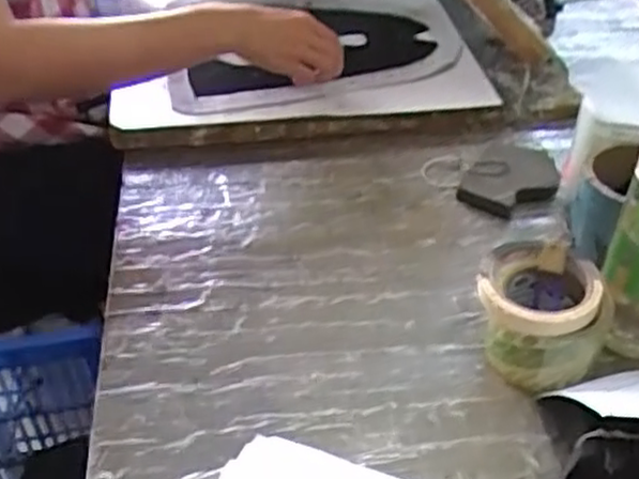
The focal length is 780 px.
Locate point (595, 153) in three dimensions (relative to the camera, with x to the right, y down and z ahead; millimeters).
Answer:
(256, -80, 714)

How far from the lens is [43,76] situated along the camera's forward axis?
78.5 cm

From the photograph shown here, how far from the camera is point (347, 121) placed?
0.885 metres

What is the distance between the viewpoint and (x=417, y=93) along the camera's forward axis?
0.922 metres

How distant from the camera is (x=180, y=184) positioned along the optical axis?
0.820m

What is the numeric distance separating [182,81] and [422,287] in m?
0.391

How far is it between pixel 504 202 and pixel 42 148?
54.3cm

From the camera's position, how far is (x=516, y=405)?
23.76 inches

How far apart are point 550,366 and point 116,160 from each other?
1.936 feet

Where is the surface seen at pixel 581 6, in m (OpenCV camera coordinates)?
(0.381, -0.338, 1.114)

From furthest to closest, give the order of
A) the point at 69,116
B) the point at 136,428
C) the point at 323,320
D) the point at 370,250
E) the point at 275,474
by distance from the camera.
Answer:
the point at 69,116
the point at 370,250
the point at 323,320
the point at 136,428
the point at 275,474

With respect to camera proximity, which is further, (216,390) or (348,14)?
(348,14)

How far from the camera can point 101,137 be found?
96.3 centimetres

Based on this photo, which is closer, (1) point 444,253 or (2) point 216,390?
(2) point 216,390

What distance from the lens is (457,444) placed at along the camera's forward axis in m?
0.580

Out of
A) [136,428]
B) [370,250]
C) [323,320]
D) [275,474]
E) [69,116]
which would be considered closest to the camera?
[275,474]

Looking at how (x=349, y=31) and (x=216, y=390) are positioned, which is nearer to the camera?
(x=216, y=390)

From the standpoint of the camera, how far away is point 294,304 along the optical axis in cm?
69.2

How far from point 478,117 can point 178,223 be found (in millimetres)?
371

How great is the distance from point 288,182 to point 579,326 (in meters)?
0.363

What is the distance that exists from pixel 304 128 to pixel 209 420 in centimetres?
39.7

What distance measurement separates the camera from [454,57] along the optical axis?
0.967 metres

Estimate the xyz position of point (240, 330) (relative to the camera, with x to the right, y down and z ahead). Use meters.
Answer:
(-0.067, 0.078, 0.670)
